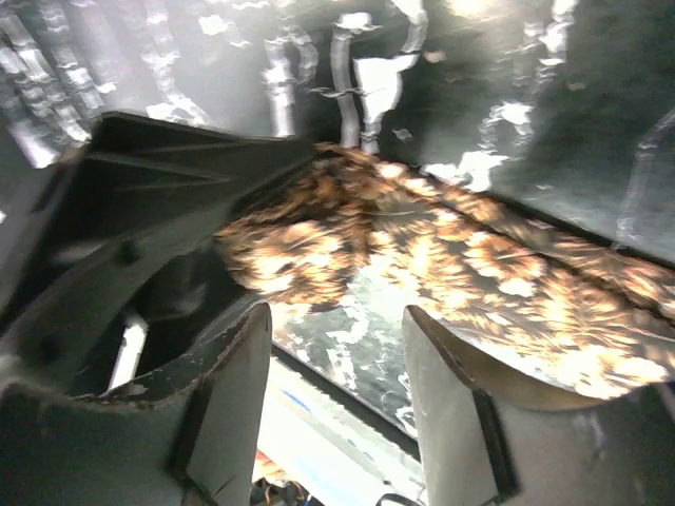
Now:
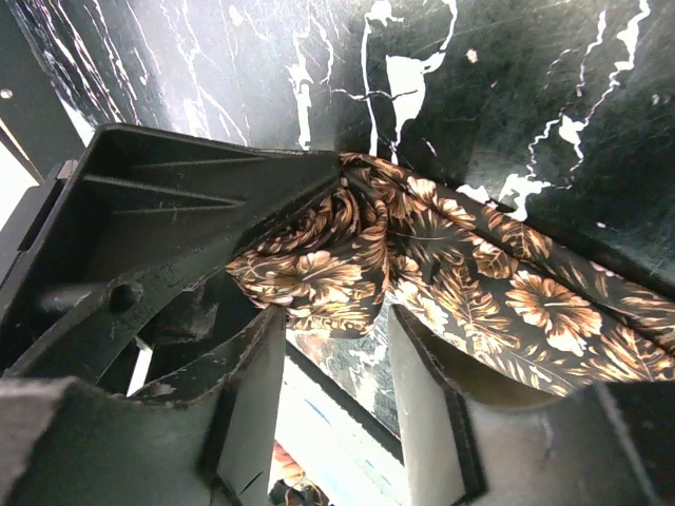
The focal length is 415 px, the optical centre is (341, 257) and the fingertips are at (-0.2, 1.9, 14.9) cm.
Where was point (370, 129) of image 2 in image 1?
[340, 124]
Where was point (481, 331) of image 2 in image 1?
[447, 290]
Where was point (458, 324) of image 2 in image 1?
[428, 287]
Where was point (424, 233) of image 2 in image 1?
[392, 210]
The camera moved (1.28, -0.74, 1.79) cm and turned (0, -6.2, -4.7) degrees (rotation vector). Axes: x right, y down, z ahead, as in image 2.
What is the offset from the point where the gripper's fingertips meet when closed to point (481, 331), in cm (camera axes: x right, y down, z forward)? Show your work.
Same point in image 1: (447, 290)
Lens distortion: small
With the camera's turn undone = (447, 290) rotated by (0, 6.2, 4.7) degrees = (493, 302)
Shift in y = 302 - 331 = -29 px
Pixels from centre = 302 - 257 = 45 px
Depth = (focal length · move down - pixels from centre · move ahead) / shift = (415 · (-0.74) - 45 · 1.79) / (-29) = (-307.1 - 80.55) / (-29) = -387.65 / (-29) = 13.4 cm
Right of the camera = (x - centre x) · depth / focal length = (481 - 341) · 13.4 / 415 = 4.5 cm
Down from the camera = (y - centre y) · depth / focal length = (331 - 257) · 13.4 / 415 = 2.4 cm
From the fingertips = (right, down, depth) - fingertips = (4.5, 2.4, 13.4) - (-0.2, 1.9, 14.9) = (4.7, 0.5, -1.5) cm
Between the fingers? maybe
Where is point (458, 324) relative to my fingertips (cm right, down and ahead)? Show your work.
Same point in image 1: (428, 287)
Lens distortion: small
With the camera's turn undone = (428, 287) rotated by (0, 6.2, 4.7) degrees = (473, 297)
Shift in y = 297 - 324 = -27 px
Pixels from centre = 297 - 257 = 40 px
Depth = (focal length · move down - pixels from centre · move ahead) / shift = (415 · (-0.74) - 40 · 1.79) / (-27) = (-307.1 - 71.6) / (-27) = -378.7 / (-27) = 14.0 cm
Right of the camera = (x - centre x) · depth / focal length = (458 - 341) · 14.0 / 415 = 3.9 cm
Down from the camera = (y - centre y) · depth / focal length = (324 - 257) · 14.0 / 415 = 2.3 cm
From the fingertips = (right, down, depth) - fingertips = (3.9, 2.3, 14.0) - (-0.2, 1.9, 14.9) = (4.1, 0.4, -0.9) cm
Between the fingers? maybe
